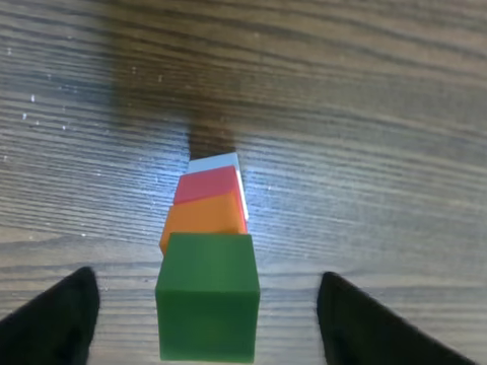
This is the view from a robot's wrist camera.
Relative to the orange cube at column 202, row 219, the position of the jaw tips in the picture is lower.
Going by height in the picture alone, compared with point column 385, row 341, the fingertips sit higher.
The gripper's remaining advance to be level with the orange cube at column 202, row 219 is 2 cm.
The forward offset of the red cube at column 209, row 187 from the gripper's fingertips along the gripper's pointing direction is 4 cm.
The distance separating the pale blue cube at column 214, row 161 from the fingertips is 8 cm.
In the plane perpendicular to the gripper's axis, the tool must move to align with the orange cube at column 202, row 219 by 0 cm to the left and 1 cm up.
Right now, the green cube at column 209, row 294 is 2 cm from the gripper tips.
